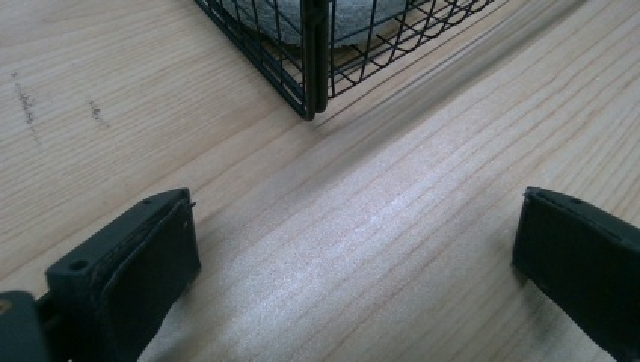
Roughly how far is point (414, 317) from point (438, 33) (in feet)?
0.379

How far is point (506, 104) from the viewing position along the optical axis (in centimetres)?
12.4

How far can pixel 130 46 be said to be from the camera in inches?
5.53

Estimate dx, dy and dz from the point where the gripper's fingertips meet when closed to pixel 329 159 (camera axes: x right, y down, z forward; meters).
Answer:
(-0.006, -0.015, 0.001)

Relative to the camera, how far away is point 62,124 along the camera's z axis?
122 mm

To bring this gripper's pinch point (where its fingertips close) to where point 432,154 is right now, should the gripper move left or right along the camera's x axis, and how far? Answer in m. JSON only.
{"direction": "right", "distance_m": 0.030}

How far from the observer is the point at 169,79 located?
13.2 cm

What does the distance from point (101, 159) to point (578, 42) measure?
19.5cm

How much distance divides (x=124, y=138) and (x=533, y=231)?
0.133 metres

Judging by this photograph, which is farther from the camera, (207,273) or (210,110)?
(210,110)

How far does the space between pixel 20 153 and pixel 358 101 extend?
0.124 metres

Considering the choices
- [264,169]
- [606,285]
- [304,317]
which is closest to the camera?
[606,285]

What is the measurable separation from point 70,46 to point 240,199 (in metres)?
0.110

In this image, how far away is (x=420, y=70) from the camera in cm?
13.2

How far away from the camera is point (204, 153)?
116 millimetres

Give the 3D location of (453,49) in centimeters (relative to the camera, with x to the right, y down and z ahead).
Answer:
(5.6, -5.6, 13.7)

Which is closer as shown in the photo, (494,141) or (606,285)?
(606,285)

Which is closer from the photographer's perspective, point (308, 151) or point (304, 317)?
point (304, 317)

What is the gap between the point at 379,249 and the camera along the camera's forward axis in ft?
0.326

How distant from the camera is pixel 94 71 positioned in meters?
0.134

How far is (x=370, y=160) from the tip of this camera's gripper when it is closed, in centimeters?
1.7

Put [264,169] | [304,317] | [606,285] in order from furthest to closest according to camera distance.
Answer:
1. [264,169]
2. [304,317]
3. [606,285]

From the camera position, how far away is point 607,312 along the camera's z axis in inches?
2.55

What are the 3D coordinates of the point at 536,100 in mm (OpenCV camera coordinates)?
(83, -31, 125)

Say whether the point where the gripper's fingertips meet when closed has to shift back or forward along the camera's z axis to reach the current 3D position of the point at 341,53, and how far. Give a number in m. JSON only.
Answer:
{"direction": "forward", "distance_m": 0.024}

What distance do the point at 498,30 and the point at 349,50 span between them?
6.7 cm

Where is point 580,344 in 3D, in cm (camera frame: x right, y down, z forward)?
(6.9, 4.4, 8.7)
